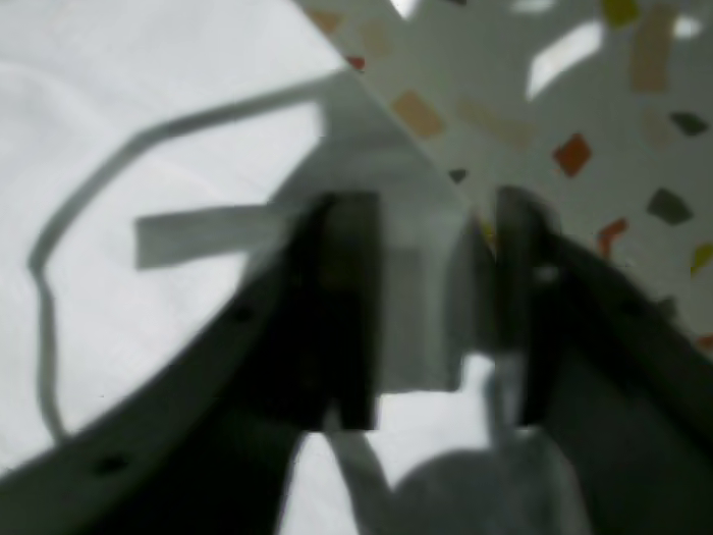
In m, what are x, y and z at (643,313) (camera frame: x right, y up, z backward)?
(0.041, -0.007, -0.075)

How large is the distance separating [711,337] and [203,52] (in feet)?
0.464

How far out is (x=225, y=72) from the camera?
4.65 inches

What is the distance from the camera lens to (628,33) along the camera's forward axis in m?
0.108

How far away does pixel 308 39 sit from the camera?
0.121 m

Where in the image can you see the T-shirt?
(32, 129)

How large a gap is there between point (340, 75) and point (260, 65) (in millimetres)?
17

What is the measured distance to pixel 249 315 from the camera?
0.087 metres

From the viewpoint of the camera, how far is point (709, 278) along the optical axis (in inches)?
5.14

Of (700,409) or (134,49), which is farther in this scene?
(134,49)

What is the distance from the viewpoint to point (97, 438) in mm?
65

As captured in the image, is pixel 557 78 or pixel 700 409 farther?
pixel 557 78

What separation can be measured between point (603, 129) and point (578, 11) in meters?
0.026

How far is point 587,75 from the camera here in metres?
0.114

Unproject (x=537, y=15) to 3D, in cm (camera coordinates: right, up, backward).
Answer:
(3.8, 5.2, -11.0)

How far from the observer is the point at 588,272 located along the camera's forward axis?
85 millimetres

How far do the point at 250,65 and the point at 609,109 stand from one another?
78 mm
